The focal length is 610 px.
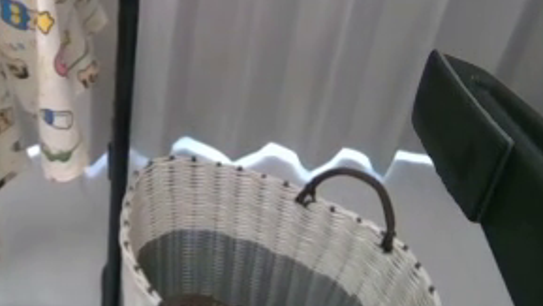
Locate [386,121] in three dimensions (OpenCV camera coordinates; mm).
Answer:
(300, -91, 1743)

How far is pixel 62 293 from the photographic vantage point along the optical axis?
1245mm

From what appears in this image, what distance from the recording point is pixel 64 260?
131.2 cm

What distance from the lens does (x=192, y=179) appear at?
997mm

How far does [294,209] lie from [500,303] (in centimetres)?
76.9

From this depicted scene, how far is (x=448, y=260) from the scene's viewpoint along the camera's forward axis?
1.615 metres

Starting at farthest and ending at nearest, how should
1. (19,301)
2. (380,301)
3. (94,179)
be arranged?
(94,179), (19,301), (380,301)

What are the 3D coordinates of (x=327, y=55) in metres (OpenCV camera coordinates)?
(0.135, -0.246, 1.559)

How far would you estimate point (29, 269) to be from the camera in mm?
1268

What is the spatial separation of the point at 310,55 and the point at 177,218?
0.680 meters

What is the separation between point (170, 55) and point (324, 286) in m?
0.678

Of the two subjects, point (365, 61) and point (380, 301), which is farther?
point (365, 61)

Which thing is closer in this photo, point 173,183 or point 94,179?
point 173,183

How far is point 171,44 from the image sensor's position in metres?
1.417

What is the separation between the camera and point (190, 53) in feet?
4.798

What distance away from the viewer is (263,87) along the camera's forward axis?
160.0cm

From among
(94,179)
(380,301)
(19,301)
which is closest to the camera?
(380,301)

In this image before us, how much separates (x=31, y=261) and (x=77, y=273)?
107mm

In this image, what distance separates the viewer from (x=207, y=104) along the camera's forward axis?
1.590 meters

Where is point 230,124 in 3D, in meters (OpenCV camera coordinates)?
(-0.114, -0.077, 1.659)

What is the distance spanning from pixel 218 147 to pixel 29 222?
0.564m

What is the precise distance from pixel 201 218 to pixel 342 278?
24.0cm
